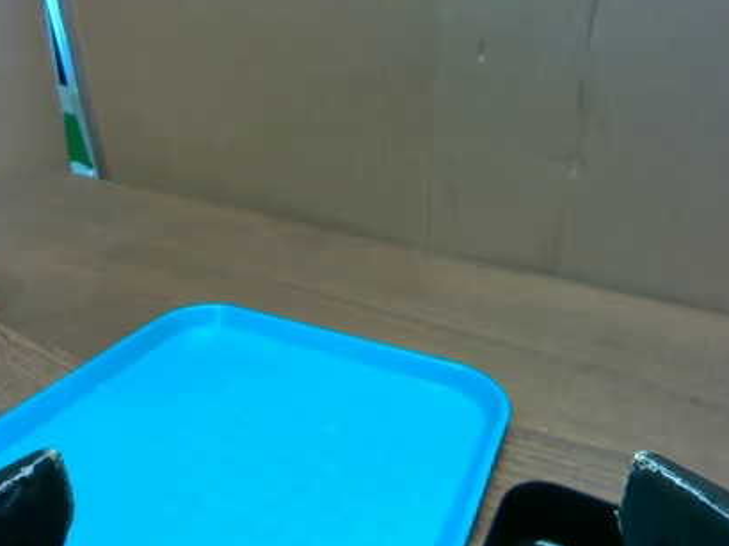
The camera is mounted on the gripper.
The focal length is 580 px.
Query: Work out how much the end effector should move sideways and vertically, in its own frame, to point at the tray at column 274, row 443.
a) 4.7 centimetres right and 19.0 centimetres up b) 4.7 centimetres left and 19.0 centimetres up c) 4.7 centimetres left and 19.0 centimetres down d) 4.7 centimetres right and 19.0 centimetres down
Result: c)
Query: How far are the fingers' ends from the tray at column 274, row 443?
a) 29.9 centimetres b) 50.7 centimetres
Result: a)
